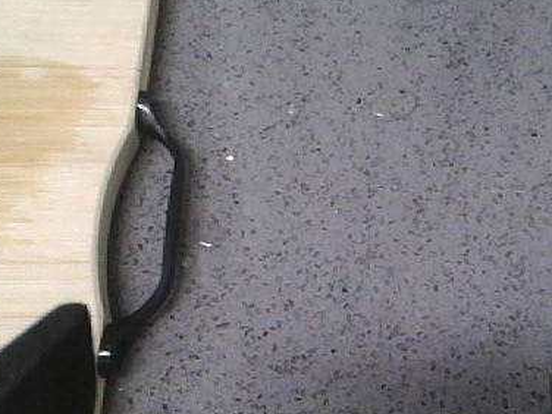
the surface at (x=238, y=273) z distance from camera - 27.9 centimetres
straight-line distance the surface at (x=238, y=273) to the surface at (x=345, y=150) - 6.9 centimetres
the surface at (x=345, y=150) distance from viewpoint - 30.1 centimetres
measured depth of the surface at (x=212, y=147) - 30.5 centimetres
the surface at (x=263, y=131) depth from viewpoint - 30.7 centimetres
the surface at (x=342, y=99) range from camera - 31.3 centimetres
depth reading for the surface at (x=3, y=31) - 31.2 centimetres
